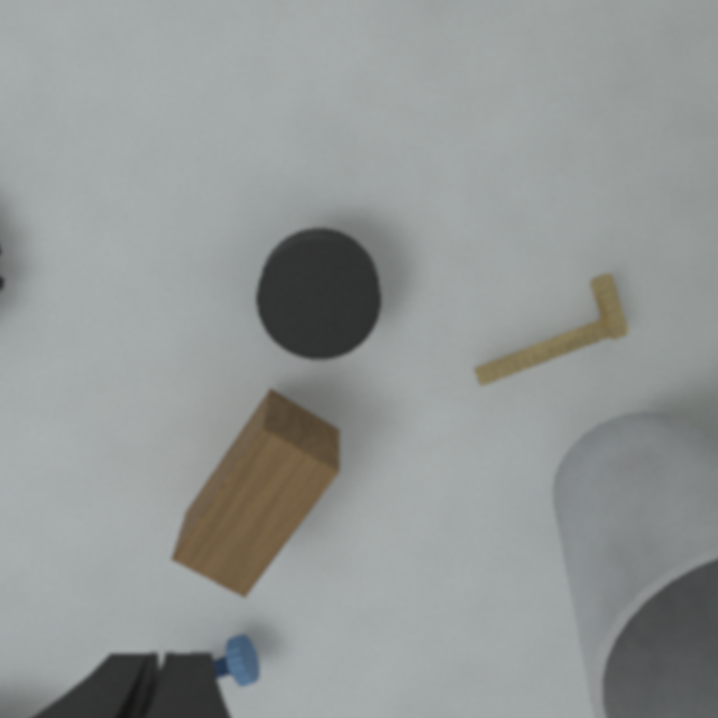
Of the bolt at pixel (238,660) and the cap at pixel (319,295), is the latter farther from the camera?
No
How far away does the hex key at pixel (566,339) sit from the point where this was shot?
28.8cm
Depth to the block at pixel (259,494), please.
27.6cm
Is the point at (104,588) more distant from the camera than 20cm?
Yes
